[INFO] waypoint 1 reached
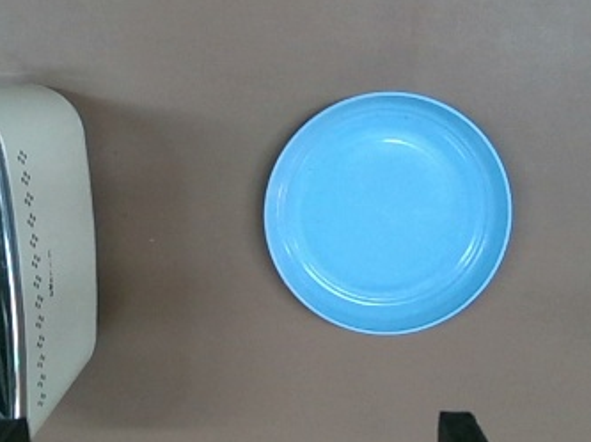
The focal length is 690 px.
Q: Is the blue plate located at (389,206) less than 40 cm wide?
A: yes
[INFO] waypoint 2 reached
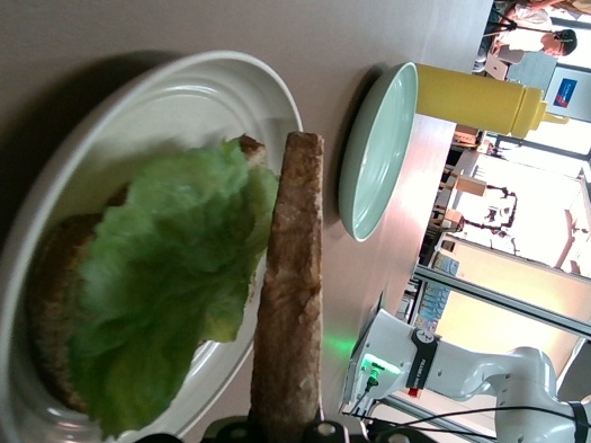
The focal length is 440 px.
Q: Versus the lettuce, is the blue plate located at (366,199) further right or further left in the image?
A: right
